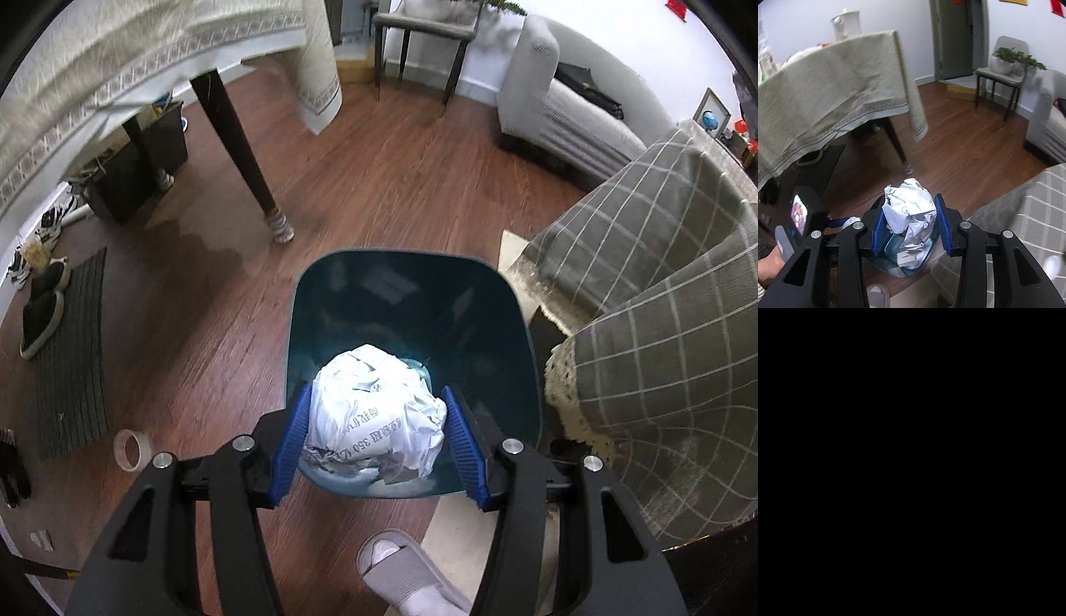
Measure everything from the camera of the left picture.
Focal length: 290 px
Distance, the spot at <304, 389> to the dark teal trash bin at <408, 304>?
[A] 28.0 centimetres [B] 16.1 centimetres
A

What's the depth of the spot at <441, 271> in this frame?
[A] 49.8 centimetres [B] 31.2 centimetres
B

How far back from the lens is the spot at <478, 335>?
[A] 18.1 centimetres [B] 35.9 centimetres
B

